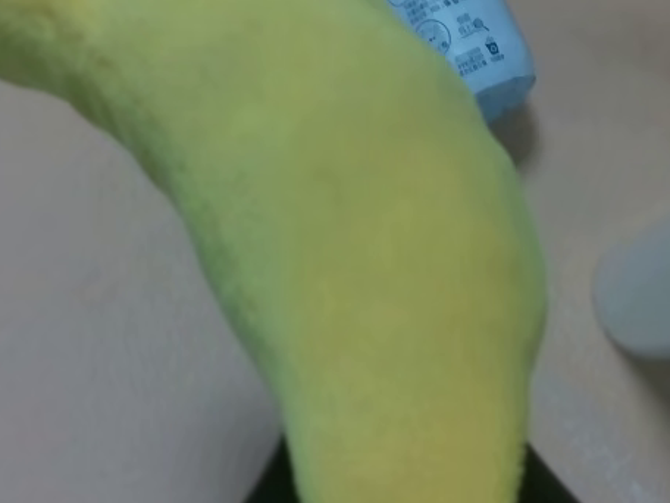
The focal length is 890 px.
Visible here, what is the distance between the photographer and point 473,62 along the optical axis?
0.291m

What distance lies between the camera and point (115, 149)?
34.4 centimetres

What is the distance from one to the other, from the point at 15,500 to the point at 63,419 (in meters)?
0.031

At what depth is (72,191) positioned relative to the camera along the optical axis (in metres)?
0.340

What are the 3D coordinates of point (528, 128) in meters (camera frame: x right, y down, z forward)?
(0.076, -0.048, 0.350)

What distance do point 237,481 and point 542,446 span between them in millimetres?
112

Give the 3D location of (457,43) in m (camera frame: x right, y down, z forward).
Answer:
(0.040, -0.068, 0.291)

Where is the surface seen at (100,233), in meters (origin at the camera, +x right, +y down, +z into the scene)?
(-0.088, -0.007, 0.338)

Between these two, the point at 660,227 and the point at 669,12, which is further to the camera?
the point at 669,12

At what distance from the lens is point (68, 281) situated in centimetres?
33.4

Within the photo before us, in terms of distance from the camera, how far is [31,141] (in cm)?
34.4

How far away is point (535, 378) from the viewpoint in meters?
0.336

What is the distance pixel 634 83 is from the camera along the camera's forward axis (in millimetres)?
354

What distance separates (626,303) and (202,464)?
0.161m

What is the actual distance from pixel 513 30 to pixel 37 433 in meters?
0.216

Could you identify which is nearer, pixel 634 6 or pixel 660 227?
pixel 660 227

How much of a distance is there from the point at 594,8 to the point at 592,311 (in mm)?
123

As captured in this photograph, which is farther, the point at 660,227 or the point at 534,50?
the point at 534,50

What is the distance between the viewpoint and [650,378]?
33.7 centimetres

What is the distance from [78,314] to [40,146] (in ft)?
0.218

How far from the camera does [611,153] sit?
1.145ft
